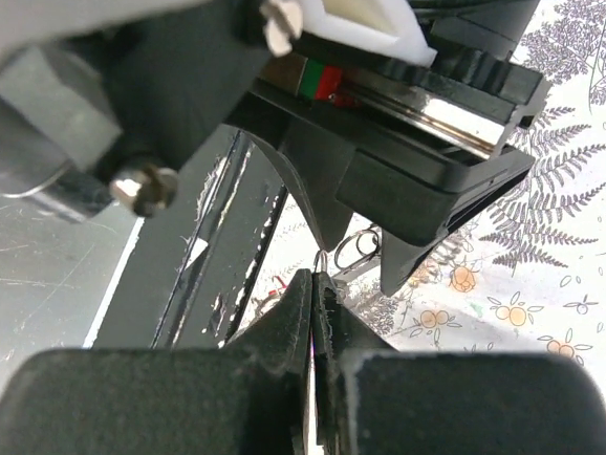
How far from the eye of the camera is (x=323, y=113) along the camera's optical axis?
0.079 m

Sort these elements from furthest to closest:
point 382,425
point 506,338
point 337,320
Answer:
point 506,338
point 337,320
point 382,425

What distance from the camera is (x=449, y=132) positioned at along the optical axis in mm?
71

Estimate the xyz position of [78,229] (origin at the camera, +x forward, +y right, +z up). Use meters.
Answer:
(0.408, -0.221, -0.002)

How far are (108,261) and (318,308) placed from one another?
0.339 m

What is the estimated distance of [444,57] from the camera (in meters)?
0.075

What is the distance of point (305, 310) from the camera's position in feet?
0.339

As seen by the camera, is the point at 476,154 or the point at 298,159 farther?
the point at 298,159

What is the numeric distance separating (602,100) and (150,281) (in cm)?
39.7

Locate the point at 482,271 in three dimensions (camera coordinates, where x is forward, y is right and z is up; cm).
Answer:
(29.6, 13.2, -3.2)

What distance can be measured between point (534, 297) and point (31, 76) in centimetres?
31.5

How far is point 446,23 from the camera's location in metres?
0.083

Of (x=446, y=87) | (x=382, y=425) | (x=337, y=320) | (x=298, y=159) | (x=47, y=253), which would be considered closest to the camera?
(x=382, y=425)

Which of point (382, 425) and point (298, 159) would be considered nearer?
point (382, 425)

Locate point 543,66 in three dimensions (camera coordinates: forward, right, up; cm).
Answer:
(32.3, 19.4, 13.0)

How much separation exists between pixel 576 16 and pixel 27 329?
1.833 feet

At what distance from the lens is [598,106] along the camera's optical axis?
30.3 centimetres

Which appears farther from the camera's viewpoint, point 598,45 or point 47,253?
point 47,253

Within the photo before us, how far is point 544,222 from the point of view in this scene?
11.52 inches

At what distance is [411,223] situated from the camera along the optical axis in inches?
3.00

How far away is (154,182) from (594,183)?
0.335 metres

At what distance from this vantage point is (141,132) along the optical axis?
4.4 centimetres
